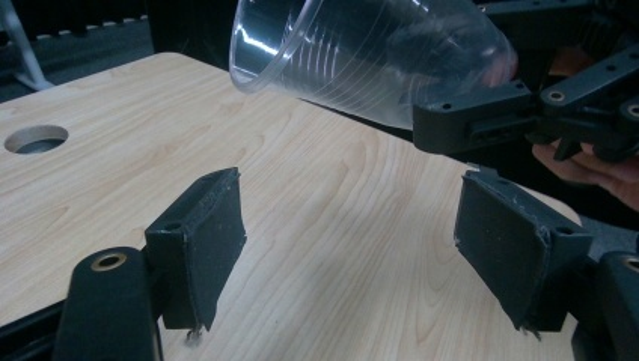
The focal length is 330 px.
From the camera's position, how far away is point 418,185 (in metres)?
0.35

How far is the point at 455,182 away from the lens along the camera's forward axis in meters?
0.36

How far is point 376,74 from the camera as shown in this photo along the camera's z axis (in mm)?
101

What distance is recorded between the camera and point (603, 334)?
0.06m

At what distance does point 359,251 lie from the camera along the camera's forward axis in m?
0.27

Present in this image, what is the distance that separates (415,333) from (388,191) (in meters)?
0.14

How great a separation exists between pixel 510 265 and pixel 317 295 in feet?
0.58

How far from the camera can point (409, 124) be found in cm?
13.3

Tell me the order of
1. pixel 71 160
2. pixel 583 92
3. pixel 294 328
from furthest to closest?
pixel 71 160
pixel 294 328
pixel 583 92

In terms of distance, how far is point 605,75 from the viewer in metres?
0.11

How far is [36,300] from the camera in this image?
206mm

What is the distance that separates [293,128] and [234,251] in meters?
0.32

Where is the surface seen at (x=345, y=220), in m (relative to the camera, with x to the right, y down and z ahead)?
(0.024, 0.036, 0.297)

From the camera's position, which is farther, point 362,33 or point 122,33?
point 122,33

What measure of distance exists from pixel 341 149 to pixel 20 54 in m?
1.64

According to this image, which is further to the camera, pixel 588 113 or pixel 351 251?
pixel 351 251

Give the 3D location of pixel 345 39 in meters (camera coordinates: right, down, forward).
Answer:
(0.007, -0.038, 0.087)
